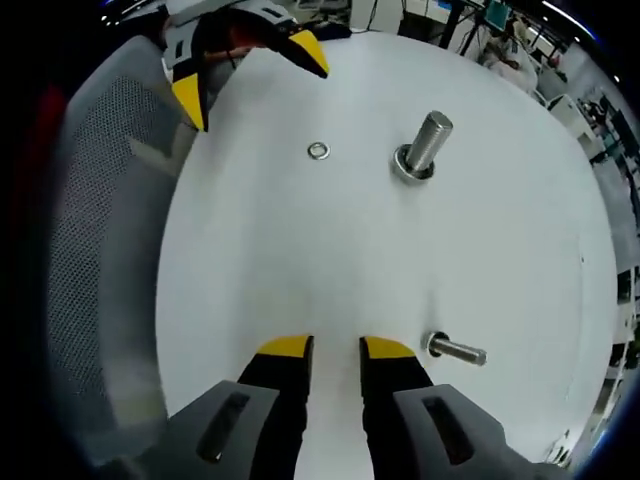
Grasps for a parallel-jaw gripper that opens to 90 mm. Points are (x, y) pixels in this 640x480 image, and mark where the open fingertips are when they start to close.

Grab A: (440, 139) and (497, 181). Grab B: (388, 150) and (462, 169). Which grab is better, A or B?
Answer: B

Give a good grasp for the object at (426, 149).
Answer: [[392, 121], [456, 175]]

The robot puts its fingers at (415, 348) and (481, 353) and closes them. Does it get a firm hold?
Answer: Yes

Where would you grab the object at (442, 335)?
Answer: [[423, 351], [478, 342]]

